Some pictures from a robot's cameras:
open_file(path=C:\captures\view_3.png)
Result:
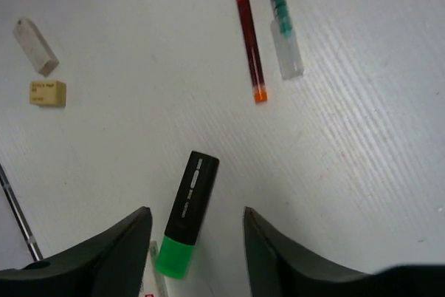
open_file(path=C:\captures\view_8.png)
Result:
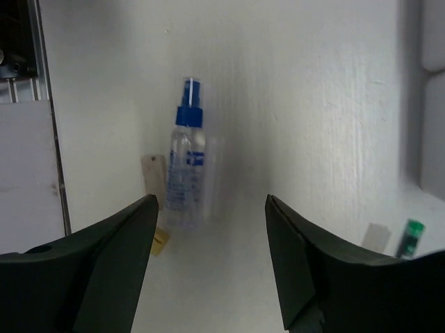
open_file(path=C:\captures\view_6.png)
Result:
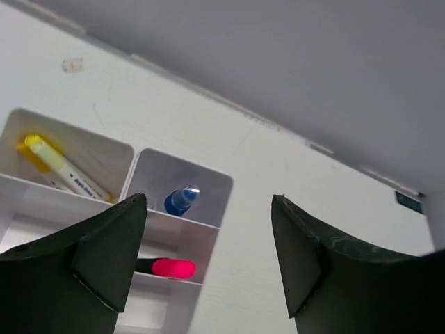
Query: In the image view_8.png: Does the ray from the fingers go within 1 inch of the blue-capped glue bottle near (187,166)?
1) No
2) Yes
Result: 1
